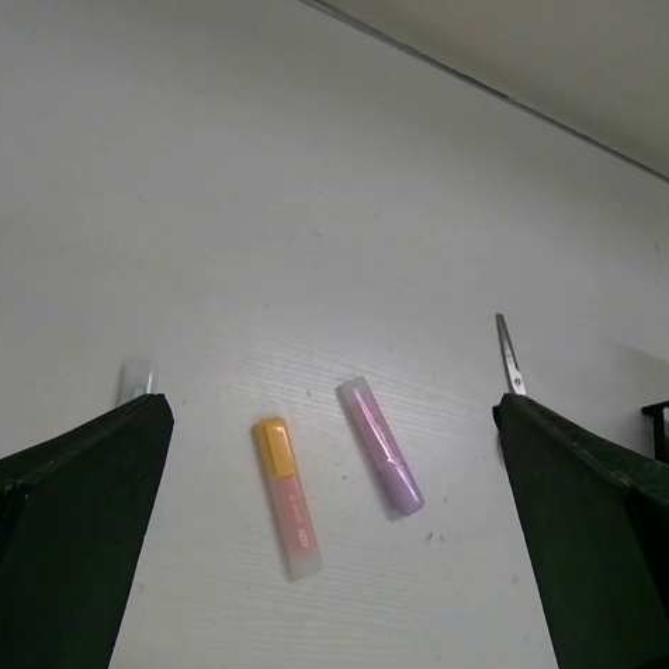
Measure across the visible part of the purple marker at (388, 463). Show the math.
Real size ≈ 11.7 cm
Edge pixels: (348, 381), (412, 512)
Size in the image = sqrt((412 - 348)^2 + (512 - 381)^2) = 146 px
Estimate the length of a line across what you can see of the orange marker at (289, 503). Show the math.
Real size ≈ 11.7 cm
Edge pixels: (268, 419), (307, 575)
Size in the image = sqrt((307 - 268)^2 + (575 - 419)^2) = 161 px
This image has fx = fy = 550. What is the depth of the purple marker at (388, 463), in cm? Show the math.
Distance from the camera = focal length * real size / size in the image = 550 * 11.7 / 146 = 44.1 cm
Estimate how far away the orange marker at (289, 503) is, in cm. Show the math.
Distance from the camera = focal length * real size / size in the image = 550 * 11.7 / 161 = 40.0 cm
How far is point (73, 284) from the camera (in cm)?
40.3
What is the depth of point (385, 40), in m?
0.617
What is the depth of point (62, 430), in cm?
37.0
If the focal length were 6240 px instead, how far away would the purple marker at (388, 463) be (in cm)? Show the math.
Distance from the camera = focal length * real size / size in the image = 6240 * 11.7 / 146 = 500.1 cm
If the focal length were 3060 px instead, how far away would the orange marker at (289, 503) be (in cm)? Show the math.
Distance from the camera = focal length * real size / size in the image = 3060 * 11.7 / 161 = 222.4 cm
